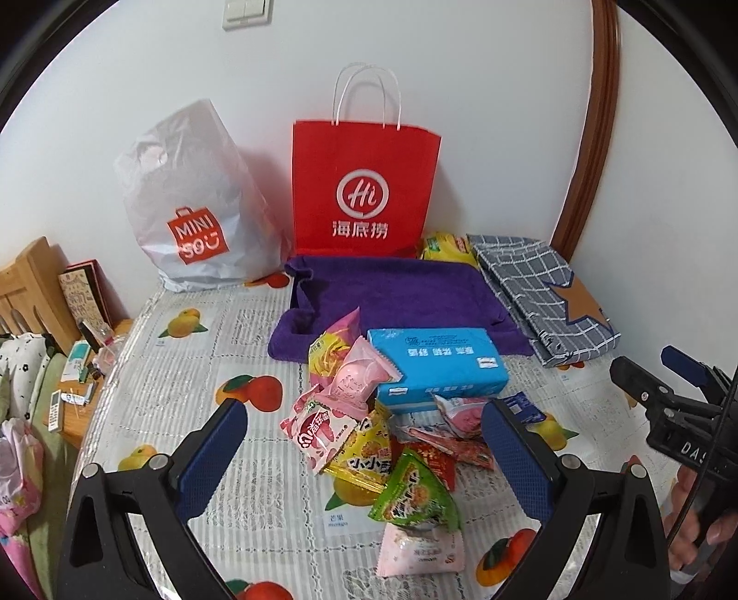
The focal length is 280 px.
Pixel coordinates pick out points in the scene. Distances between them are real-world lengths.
[INFO] spatial distance the spot at 239,254 to the spot at 192,429: 28.0 centimetres.
[INFO] depth to the spot at 170,246: 38.1 centimetres.
[INFO] farther from camera (the spot at 192,429 vs the spot at 239,254): The spot at 239,254.
[INFO] the spot at 300,261 distance from lens: 46.9 centimetres.
